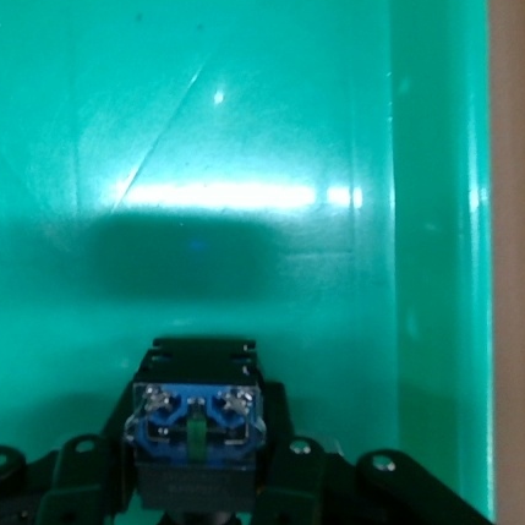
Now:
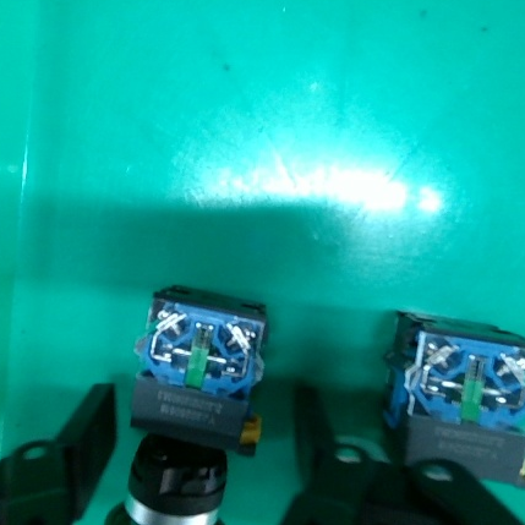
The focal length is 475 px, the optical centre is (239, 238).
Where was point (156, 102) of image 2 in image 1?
out of view
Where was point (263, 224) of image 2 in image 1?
[11, 243]
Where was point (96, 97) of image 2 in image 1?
out of view
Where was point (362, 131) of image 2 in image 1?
[96, 138]
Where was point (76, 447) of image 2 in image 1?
on the gripper
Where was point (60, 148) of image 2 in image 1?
out of view
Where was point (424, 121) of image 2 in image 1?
[155, 122]
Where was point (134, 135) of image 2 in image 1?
out of view
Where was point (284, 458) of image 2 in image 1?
hidden
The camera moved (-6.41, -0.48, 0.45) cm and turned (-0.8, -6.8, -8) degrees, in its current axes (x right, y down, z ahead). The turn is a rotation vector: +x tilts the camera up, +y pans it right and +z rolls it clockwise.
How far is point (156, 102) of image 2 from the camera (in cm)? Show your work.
Same point in image 1: out of view, so can't triangulate
Estimated depth: about 16.0 cm
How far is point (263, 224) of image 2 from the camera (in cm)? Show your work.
Same point in image 1: (11, 243)
Lens distortion: small
Corrected for the turn = (11, 243) rotated by (0.8, 6.8, 8) degrees = (79, 210)
Disparity in x = 79 - 263 = -184 px
Pixels from centre = 79 - 239 = -160 px
Depth = (focal length * move right - pixels from centre * move ahead) / disparity = (475 * (-6.41) - (-160) * 0.45) / (-184) = (-3044.75 - (-72)) / (-184) = -2972.75 / (-184) = 16.2 cm
